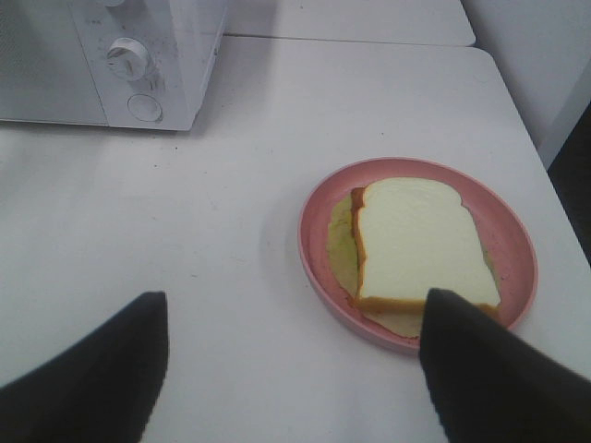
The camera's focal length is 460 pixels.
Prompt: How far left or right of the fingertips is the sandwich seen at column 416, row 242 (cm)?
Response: 10.5 cm right

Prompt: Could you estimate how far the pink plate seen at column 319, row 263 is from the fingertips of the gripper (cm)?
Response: approximately 29.1 cm

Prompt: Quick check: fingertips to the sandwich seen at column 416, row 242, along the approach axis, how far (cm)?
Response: approximately 24.3 cm

